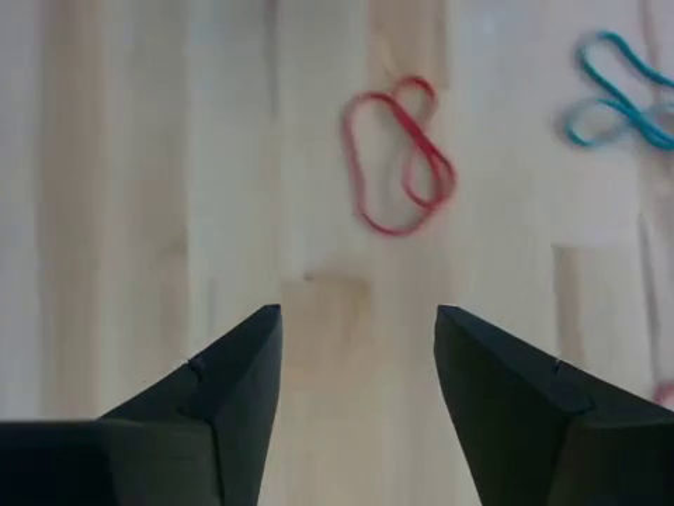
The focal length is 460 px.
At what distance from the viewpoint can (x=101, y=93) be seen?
0.227m

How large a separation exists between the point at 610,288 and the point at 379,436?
0.430ft

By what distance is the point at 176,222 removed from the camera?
22.2cm

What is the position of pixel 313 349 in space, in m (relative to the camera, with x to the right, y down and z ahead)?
(-0.011, 0.046, 0.218)

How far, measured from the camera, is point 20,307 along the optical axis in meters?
0.217

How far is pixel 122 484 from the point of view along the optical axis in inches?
1.38

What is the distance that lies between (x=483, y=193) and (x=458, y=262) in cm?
3.6

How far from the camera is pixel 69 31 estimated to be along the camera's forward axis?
0.751 ft

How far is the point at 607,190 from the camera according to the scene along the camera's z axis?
0.226m

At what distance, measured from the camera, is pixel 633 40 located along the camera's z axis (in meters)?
0.232

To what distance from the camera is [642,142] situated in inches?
8.97

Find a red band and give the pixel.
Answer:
(399, 155)

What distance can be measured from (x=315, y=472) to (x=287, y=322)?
0.071m

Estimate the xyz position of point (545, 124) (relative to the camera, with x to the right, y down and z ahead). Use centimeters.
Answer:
(10.3, -6.4, 22.8)

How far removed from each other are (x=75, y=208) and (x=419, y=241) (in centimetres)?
17.0
